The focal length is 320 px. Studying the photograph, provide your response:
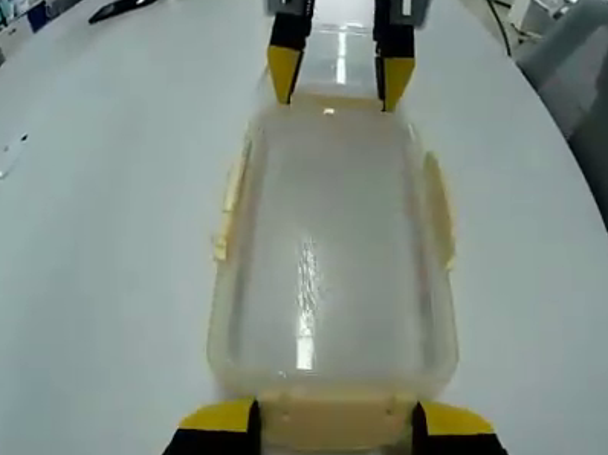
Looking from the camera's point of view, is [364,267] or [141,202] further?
[141,202]

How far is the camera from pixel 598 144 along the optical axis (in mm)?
232

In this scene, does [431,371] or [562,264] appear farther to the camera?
[562,264]

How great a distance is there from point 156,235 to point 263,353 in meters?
0.101

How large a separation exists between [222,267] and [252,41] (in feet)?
0.914

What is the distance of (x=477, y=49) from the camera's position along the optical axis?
341 mm

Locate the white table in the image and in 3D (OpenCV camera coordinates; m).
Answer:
(69,272), at (-0.156, 0.025, 0.171)

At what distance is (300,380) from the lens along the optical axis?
0.126 metres

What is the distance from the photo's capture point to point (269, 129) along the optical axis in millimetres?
216

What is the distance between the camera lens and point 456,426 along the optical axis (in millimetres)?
77

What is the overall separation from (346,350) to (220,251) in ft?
0.269

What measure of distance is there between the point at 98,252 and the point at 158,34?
1.155ft

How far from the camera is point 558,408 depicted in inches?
4.65

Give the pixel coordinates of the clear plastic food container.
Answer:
(332, 258)

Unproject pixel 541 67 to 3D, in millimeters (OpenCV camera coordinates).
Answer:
(304, -224, 304)

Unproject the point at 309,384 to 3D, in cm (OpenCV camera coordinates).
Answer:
(0.1, 6.5, 12.4)

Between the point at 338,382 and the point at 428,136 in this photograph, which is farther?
the point at 428,136

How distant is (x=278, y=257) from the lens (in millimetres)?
159

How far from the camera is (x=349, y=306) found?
0.474ft
